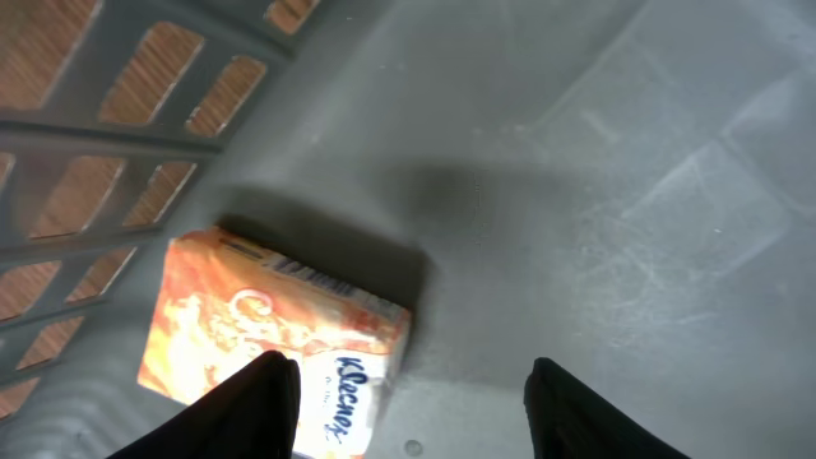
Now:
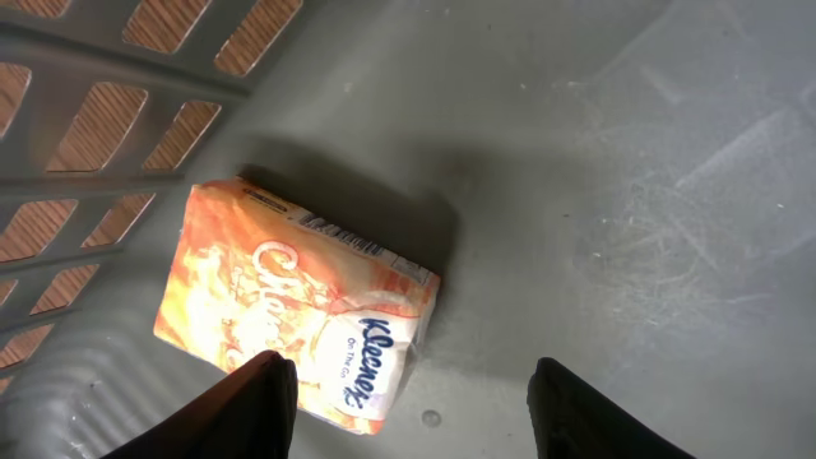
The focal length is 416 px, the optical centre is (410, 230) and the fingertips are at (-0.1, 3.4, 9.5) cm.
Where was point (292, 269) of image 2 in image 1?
[268, 314]
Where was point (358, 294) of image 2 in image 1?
[331, 334]
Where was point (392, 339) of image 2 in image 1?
[366, 376]
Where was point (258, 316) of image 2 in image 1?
[238, 361]
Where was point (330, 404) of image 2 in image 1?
[311, 441]
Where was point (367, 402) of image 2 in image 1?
[346, 437]
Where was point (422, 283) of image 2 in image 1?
[392, 321]
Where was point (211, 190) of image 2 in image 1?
[188, 243]
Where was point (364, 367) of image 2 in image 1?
[341, 404]
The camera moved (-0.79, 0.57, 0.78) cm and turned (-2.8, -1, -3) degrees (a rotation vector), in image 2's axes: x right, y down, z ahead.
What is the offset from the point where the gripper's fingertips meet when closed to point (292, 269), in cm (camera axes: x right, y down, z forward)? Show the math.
Same point in image 1: (268, 314)
Lens distortion: small, but there's too little parallax to triangulate reliably
Depth: about 11.2 cm
Right of the camera = (x - centre x) * depth / focal length = (292 - 410) * 11.2 / 416 = -3.2 cm
Down from the camera = (y - centre y) * depth / focal length = (269 - 230) * 11.2 / 416 = 1.0 cm
From the fingertips = (right, down, depth) - fingertips = (-3.2, 1.0, 11.2) - (-0.1, 3.4, 9.5) = (-3.1, -2.4, 1.7) cm
Between the fingers? no
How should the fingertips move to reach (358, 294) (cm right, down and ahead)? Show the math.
Same point in image 1: (331, 334)
Lens distortion: small
With the camera's turn undone = (331, 334) rotated by (2.8, 1, 3) degrees = (335, 308)
Parallax in x = 335 - 358 = -23 px
Pixels from centre = 335 - 410 = -75 px
Depth = (focal length * move right - pixels from centre * move ahead) / parallax = (416 * (-0.79) - (-75) * 0.78) / (-23) = (-328.64 - (-58.5)) / (-23) = -270.14 / (-23) = 11.7 cm
Right of the camera = (x - centre x) * depth / focal length = (358 - 410) * 11.7 / 416 = -1.5 cm
Down from the camera = (y - centre y) * depth / focal length = (294 - 230) * 11.7 / 416 = 1.8 cm
From the fingertips = (right, down, depth) - fingertips = (-1.5, 1.8, 11.7) - (-0.1, 3.4, 9.5) = (-1.4, -1.6, 2.2) cm
Between the fingers? no
